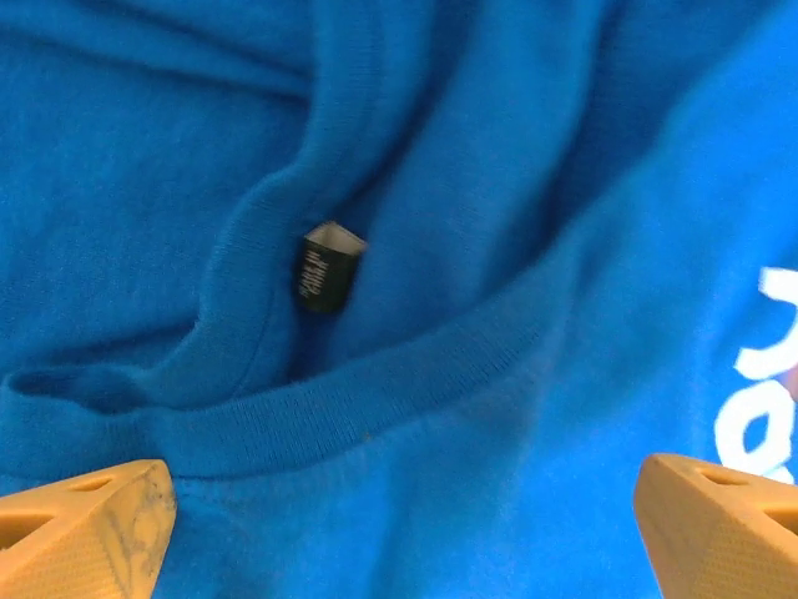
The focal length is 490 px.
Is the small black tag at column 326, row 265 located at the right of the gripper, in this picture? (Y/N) N
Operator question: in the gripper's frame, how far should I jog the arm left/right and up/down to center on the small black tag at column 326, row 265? Go 1.7 centimetres left and 3.3 centimetres up.
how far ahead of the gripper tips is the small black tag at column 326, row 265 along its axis 3.0 centimetres in the pointing direction.
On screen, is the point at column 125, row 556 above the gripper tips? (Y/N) N.
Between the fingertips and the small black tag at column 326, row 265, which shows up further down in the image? The fingertips are further down in the image.
